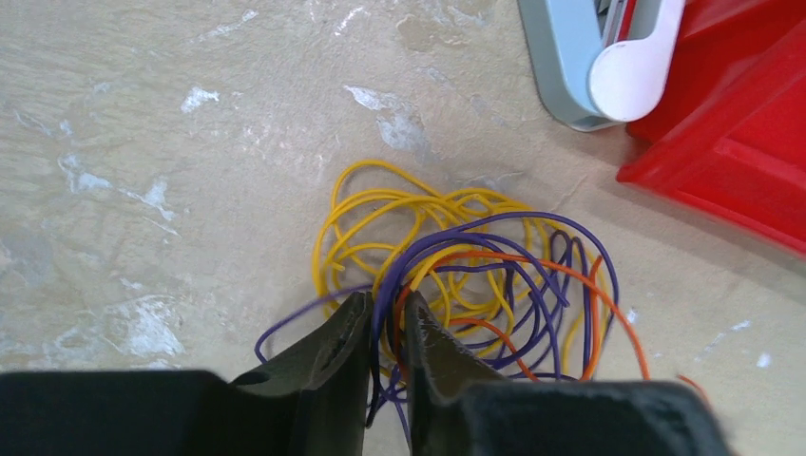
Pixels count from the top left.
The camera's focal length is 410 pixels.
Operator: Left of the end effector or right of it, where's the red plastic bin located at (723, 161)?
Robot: right
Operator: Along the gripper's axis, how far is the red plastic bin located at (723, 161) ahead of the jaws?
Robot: 16 mm
